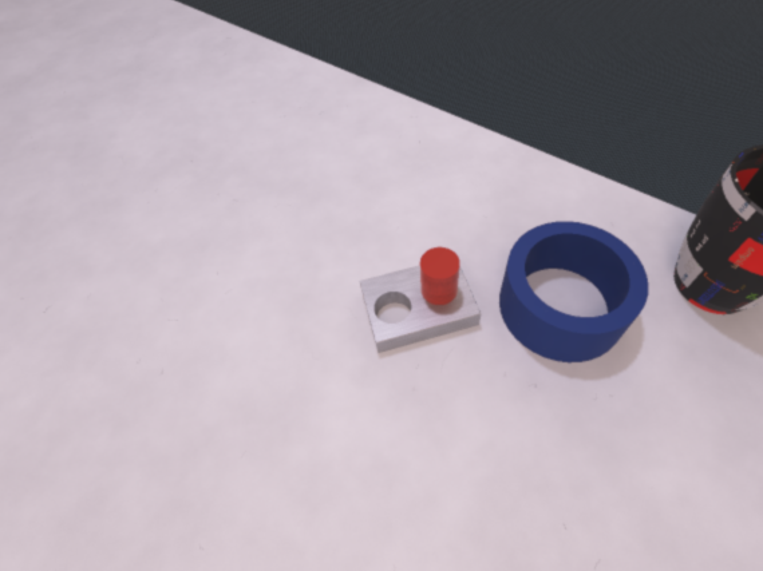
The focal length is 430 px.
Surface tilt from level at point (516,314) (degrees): 90 degrees
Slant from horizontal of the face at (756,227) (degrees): 90 degrees
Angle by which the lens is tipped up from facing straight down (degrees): 34 degrees
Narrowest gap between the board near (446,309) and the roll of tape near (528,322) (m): 0.02 m
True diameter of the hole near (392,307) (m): 0.03 m
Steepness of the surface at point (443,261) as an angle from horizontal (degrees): 0 degrees
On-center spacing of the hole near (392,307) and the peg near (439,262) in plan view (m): 0.04 m
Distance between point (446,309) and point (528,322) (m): 0.06 m
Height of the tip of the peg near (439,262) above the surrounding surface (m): 0.04 m
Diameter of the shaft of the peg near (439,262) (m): 0.03 m
